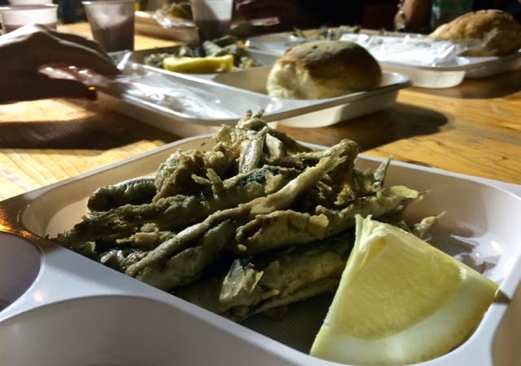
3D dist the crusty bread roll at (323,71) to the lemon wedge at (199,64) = 15.3 cm
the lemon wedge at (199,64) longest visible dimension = 6.7 cm
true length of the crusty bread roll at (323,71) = 9.4 cm
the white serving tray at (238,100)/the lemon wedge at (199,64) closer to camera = The white serving tray
